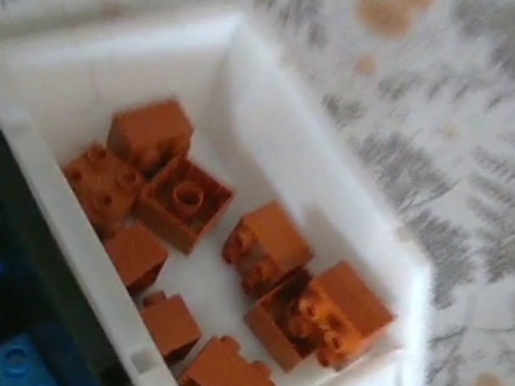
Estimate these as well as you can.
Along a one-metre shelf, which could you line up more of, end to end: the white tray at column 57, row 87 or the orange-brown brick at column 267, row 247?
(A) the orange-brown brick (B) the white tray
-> A
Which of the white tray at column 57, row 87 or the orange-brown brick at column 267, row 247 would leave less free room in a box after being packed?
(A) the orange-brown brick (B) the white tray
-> B
